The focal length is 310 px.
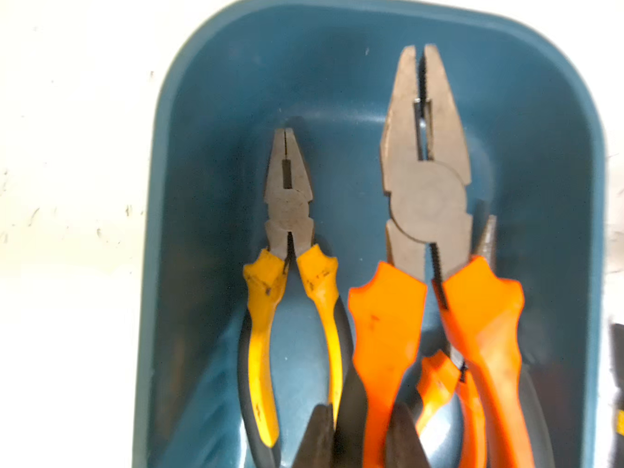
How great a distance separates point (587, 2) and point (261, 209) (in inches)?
8.97

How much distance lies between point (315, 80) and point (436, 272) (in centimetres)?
11.2

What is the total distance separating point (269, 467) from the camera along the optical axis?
0.520 ft

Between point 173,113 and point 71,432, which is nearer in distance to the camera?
point 173,113

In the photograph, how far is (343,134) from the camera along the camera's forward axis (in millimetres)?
175

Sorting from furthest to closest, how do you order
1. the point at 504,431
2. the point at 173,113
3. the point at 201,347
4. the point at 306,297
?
the point at 306,297 → the point at 201,347 → the point at 173,113 → the point at 504,431

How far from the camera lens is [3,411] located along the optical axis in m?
0.18

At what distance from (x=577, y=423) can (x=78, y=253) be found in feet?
0.80

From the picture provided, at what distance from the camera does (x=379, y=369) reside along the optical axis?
0.240ft

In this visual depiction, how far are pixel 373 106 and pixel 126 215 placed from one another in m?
0.14

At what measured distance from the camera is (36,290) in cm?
18.6

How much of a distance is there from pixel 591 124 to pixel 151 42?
21.5cm

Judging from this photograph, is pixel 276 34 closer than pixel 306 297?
Yes

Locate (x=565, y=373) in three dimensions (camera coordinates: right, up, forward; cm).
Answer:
(10.2, -5.3, 11.0)

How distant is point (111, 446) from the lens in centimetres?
18.0

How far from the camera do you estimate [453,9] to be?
111mm

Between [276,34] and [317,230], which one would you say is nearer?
[276,34]

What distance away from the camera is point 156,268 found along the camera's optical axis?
0.11 metres

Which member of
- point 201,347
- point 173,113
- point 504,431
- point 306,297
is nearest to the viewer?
point 504,431

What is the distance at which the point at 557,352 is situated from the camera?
0.375ft

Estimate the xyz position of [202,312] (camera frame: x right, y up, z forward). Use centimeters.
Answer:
(-4.6, -3.2, 14.4)

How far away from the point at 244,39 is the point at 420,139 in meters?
0.08

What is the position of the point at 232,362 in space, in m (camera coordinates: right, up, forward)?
(-0.040, -0.064, 0.171)
